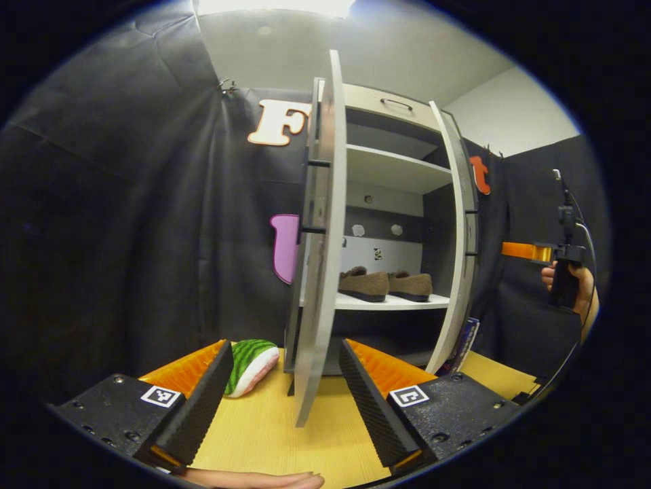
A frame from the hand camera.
Prompt: camera-to-shoe cabinet at column 390, row 135 minus camera-to-point column 184, row 350 (meters)? Answer in JSON.
Response: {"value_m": 0.120}

Prompt: Depth ordering question: point column 104, row 299 in front of point column 270, row 214 relative to the camera? Answer in JSON.
Response: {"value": true}

Prompt: Say which is more distant from the camera: point column 284, row 145 or point column 425, row 336. Answer in JSON.
Response: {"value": "point column 284, row 145"}

